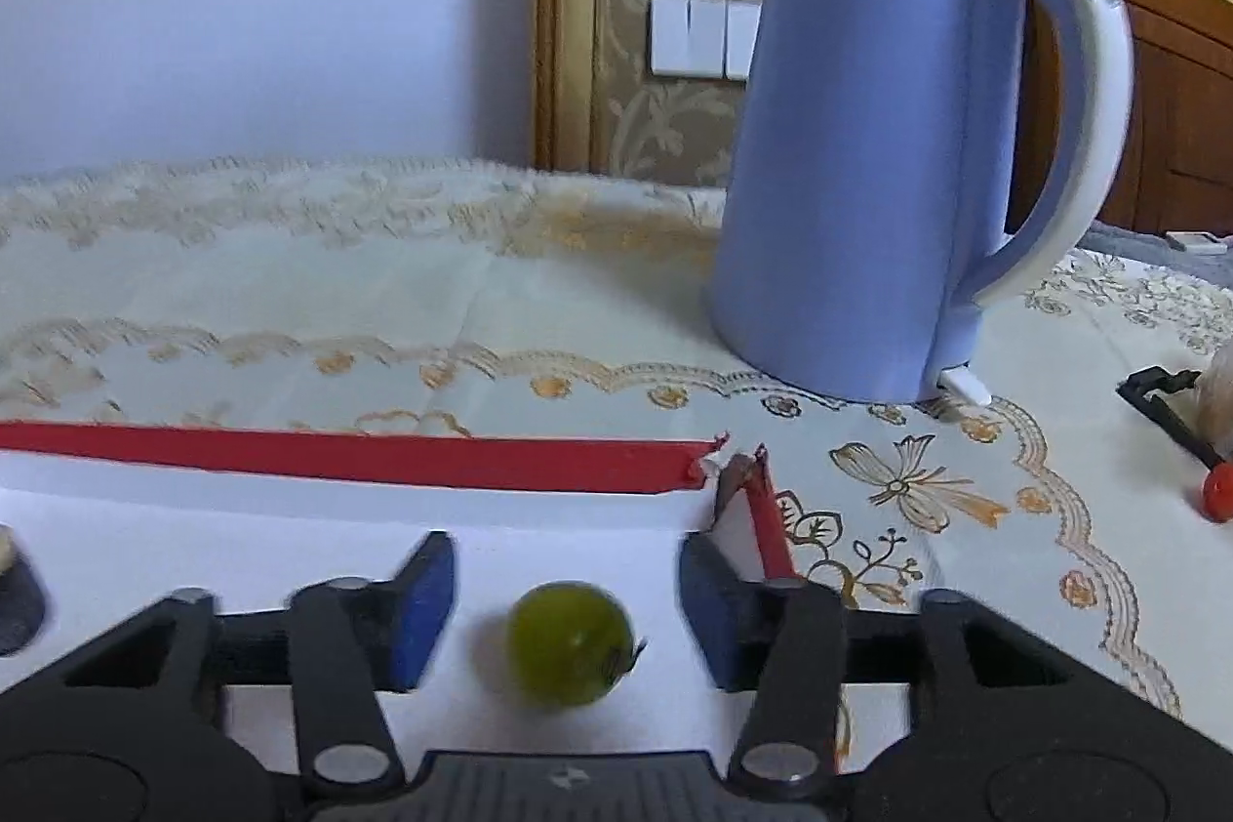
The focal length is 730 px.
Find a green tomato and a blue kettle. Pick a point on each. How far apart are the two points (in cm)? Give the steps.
Green tomato: pixel (569, 642), depth ≈ 17.9 cm
Blue kettle: pixel (879, 154), depth ≈ 27.4 cm
Offset in the image plane ≈ 20.6 cm
Depth offset = 27.4 − 17.9 = 9.5 cm
Straight-line distance = √(offset in the image plane² + depth offset²) = √(20.6² + 9.5²) = 22.7 cm
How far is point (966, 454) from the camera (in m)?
0.290
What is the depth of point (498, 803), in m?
0.052
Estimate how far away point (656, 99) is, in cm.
80.4
